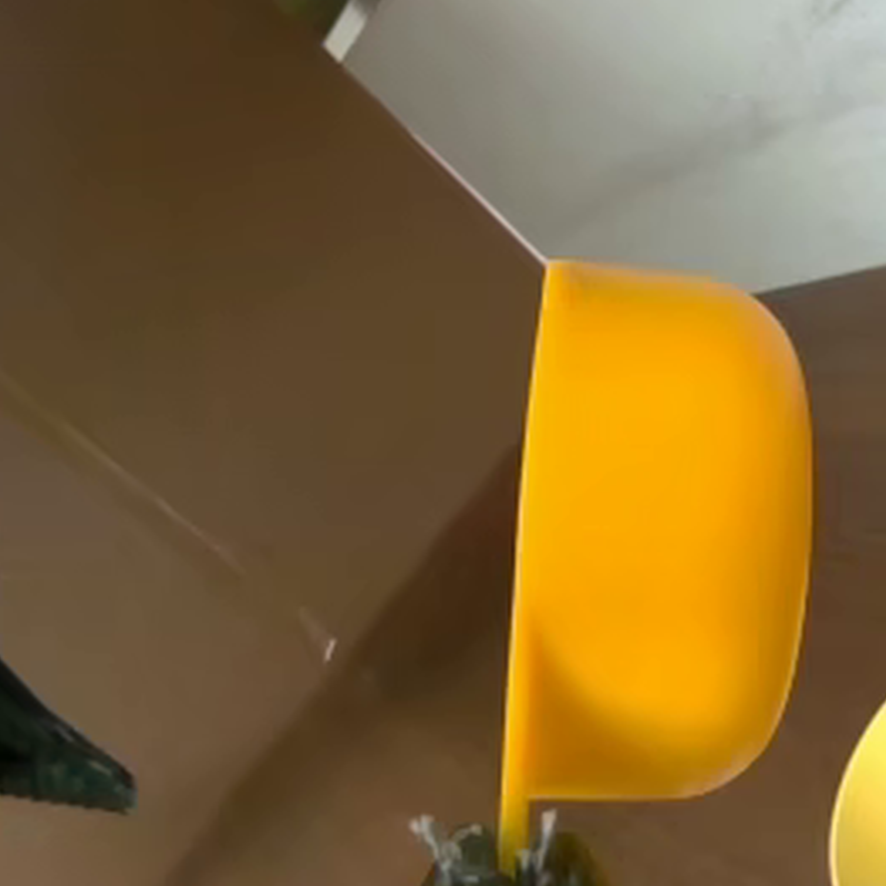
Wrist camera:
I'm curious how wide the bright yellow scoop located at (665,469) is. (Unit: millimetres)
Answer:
26 millimetres
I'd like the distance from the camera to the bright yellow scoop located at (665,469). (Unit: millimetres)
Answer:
96 millimetres
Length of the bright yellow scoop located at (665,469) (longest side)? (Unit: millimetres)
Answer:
50 millimetres
